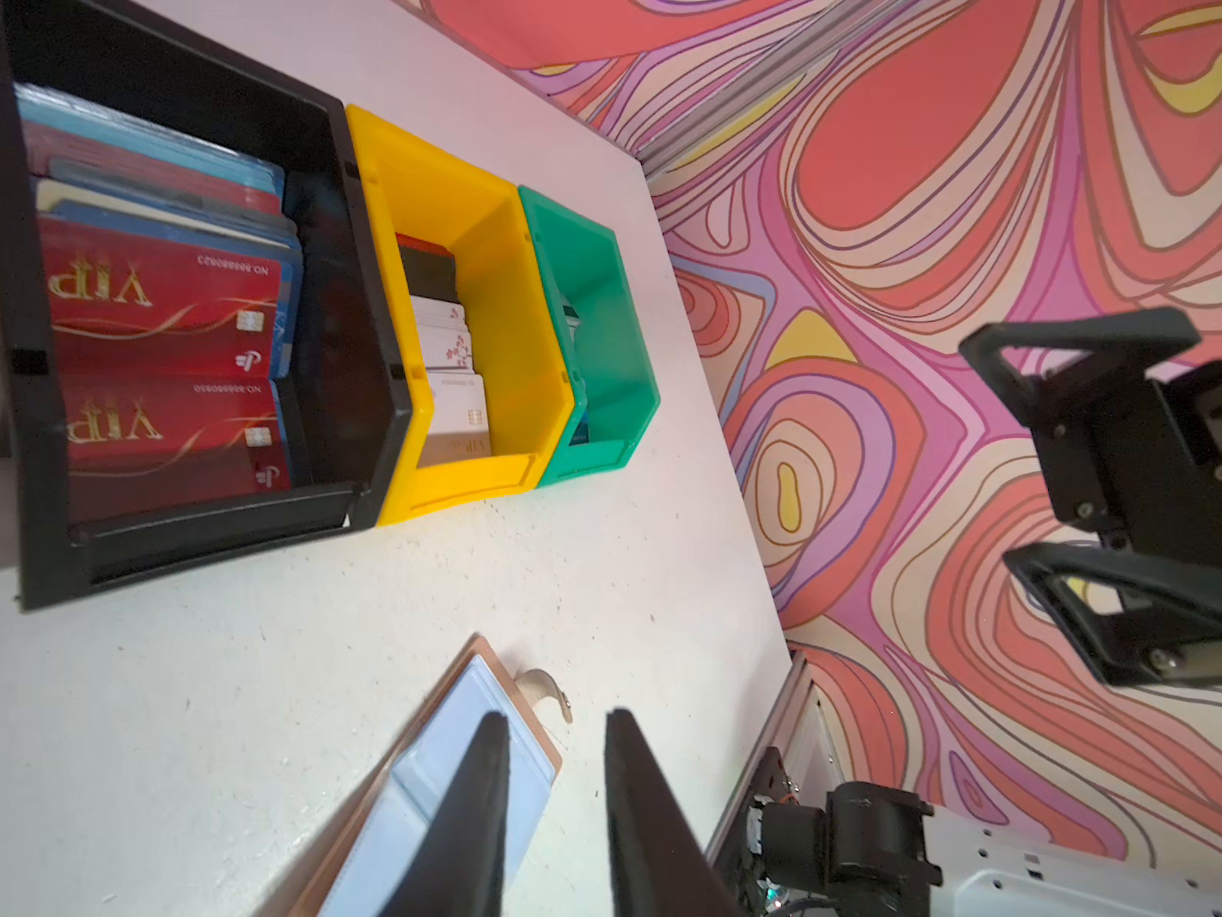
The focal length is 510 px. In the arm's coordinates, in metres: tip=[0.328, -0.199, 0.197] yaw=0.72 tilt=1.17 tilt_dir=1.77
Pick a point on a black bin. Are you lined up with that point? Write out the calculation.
Black bin: at (102, 49)
Where the gripper would land if it went straight down: (207, 731)
Error right in the picture ≈ -0.106 m
Error up in the picture ≈ 0.204 m
Picture right, in the arm's axes = (cos(yaw), sin(yaw)) = (cos(0.72), sin(0.72)) = (0.752, 0.659)
Picture up, in the arm's axes = (-sin(yaw), cos(yaw)) = (-0.659, 0.752)
Move = error right × picture right + error up × picture up = -0.106 × (0.752, 0.659) + 0.204 × (-0.659, 0.752) = (-0.214, 0.084) m
Goal = tip + move = (0.328, -0.199) + (-0.214, 0.084) = (0.114, -0.115) m
Distance to move = √((-0.214)² + 0.084²) = 0.230 m
Lined up (within 0.02 m)? 0.230 ≥ 0.02, so no
